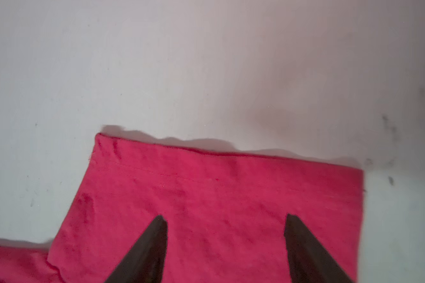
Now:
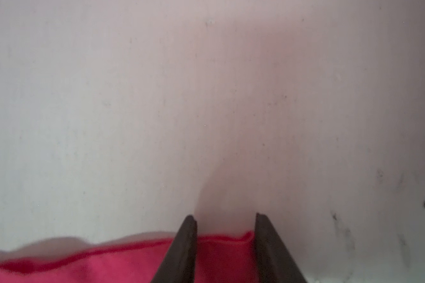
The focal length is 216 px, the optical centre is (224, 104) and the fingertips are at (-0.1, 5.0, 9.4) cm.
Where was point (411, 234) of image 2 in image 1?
out of view
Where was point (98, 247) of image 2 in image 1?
[244, 153]
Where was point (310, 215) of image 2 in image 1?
[366, 116]
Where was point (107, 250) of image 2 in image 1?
[250, 155]
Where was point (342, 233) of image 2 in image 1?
[390, 129]
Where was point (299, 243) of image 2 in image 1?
[357, 135]
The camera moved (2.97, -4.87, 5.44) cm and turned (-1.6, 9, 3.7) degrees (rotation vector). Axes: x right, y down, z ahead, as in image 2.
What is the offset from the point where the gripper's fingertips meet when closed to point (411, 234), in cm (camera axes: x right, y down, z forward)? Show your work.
Same point in image 1: out of view, so can't triangulate
Estimated depth ≈ 9.3 cm
Right of the camera ≈ 8.2 cm
Down from the camera ≈ 5.3 cm
From the fingertips = (right, down, depth) − fingertips = (8.2, 5.3, 9.3) − (-0.1, 5.0, 9.4) = (8.3, 0.3, -0.1) cm
Would the fingertips close on that exact spot? no
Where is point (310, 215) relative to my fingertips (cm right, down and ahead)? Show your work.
Same point in image 1: (366, 116)
Lens distortion: small
Without the rotation = (366, 116) rotated by (1.6, -9, -3.7) degrees = (322, 102)
Disparity in y = 102 − 215 = -113 px
Pixels from centre = 102 − 104 = -2 px
Depth = (focal length × move down − pixels from centre × move ahead) / disparity = (216 × (-4.87) − (-2) × 5.44) / (-113) = (-1051.92 − (-10.88)) / (-113) = -1041.04 / (-113) = 9.2 cm
Right of the camera ≈ 3.7 cm
Down from the camera ≈ 4.4 cm
From the fingertips = (right, down, depth) − fingertips = (3.7, 4.4, 9.2) − (-0.1, 5.0, 9.4) = (3.8, -0.6, -0.2) cm
Would the fingertips close on that exact spot? maybe
